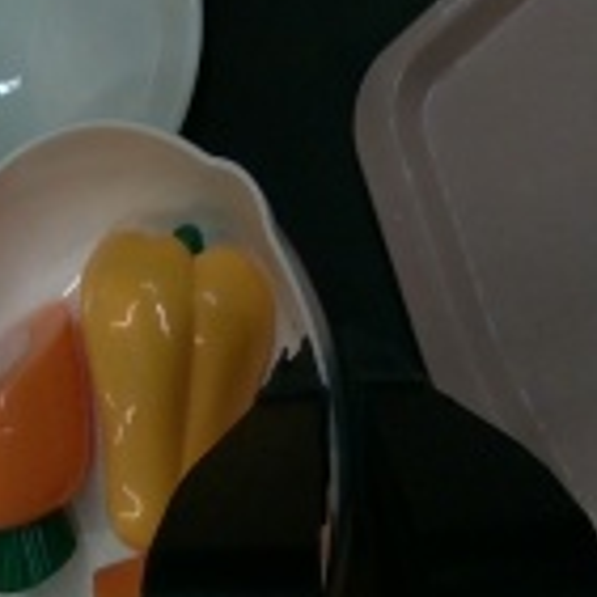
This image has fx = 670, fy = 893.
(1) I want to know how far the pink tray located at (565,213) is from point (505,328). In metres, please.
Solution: 0.027 meters.
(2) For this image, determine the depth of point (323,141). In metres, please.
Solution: 0.195 meters.
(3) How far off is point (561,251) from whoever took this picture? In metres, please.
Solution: 0.171 meters.
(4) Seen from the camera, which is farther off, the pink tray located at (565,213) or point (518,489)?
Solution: The pink tray located at (565,213).
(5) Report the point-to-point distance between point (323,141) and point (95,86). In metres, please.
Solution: 0.081 meters.
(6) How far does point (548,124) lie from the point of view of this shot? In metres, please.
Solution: 0.174 meters.
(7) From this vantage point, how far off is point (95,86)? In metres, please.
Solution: 0.221 meters.
